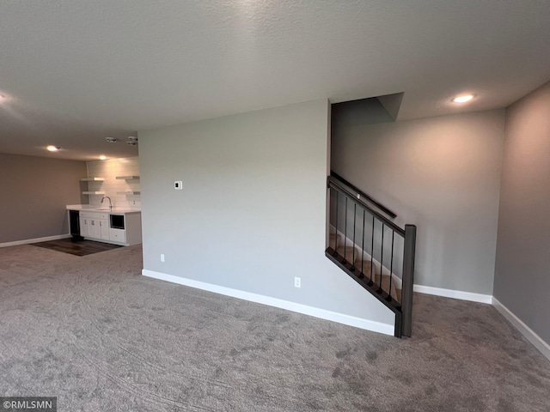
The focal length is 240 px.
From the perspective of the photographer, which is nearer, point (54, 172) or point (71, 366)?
point (71, 366)

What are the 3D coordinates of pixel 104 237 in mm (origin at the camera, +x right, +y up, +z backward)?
(-4427, -814, -6328)

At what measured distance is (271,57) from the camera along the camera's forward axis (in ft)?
5.57

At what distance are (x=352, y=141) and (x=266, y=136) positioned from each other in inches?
53.9

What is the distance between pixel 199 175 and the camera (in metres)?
3.32

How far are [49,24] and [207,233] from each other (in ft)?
8.01

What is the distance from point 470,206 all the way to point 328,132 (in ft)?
6.76

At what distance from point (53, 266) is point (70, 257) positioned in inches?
26.2

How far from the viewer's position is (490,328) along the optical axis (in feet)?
8.07

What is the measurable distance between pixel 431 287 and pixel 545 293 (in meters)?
1.27

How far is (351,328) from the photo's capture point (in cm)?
247

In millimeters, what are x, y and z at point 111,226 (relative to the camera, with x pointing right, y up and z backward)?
(-4144, -511, -6172)

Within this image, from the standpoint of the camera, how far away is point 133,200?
6727mm

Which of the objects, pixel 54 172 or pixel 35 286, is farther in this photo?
pixel 54 172

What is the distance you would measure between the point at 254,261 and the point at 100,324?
5.62ft

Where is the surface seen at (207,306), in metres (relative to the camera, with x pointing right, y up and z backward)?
(-0.81, -1.21, -2.92)

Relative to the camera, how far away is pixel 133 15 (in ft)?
4.21

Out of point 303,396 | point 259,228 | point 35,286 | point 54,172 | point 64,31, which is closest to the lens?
point 64,31

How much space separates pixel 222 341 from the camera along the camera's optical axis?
2256 millimetres

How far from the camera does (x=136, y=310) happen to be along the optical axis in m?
2.82

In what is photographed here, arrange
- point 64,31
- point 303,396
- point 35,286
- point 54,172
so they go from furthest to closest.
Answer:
point 54,172 → point 35,286 → point 303,396 → point 64,31

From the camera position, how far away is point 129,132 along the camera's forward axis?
3910mm

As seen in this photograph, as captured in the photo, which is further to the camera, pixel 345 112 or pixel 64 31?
pixel 345 112
